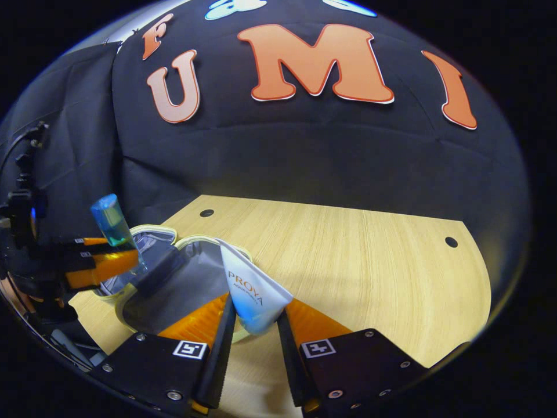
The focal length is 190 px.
Comparing point (x=328, y=338) and the tilted tube seen at (x=252, y=290), the smaller distance from the camera belongs to point (x=328, y=338).
In terms of distance to the camera, between point (x=143, y=140) and point (x=286, y=271) the larger belongs to point (x=143, y=140).
Point (x=343, y=182) sits 518 mm from the camera.
From where the picture was taken, point (x=310, y=108) is about 395 mm away.
In this image, the depth of point (x=246, y=292) is roughly 105 mm.
The estimated depth of point (x=367, y=137) from the camera is 402 mm.
The tilted tube seen at (x=252, y=290) and point (x=367, y=137) sit about 464 mm from each other.
The distance of point (x=328, y=338) from point (x=246, y=292) is about 60 mm.
